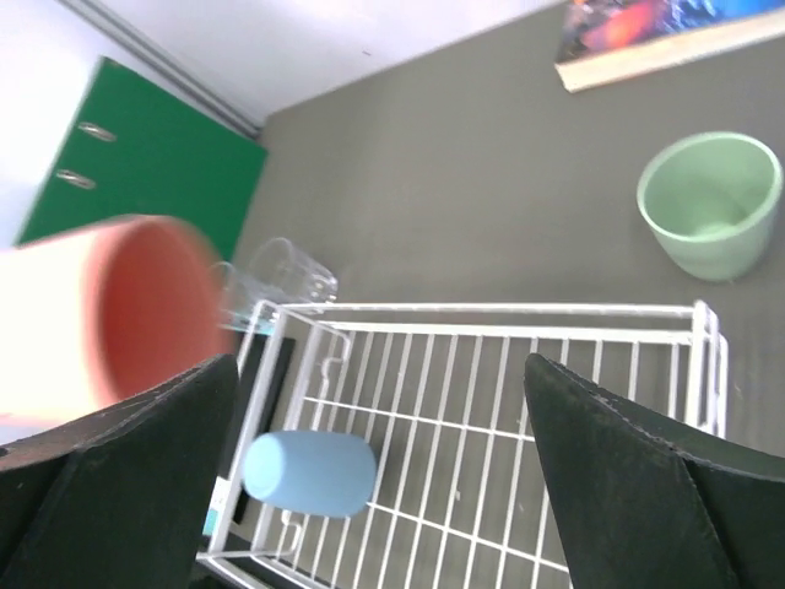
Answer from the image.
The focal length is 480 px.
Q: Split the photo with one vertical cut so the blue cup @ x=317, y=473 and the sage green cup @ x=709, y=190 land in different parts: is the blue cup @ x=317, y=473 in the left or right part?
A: Left.
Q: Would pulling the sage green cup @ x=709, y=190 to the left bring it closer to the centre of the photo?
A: Yes.
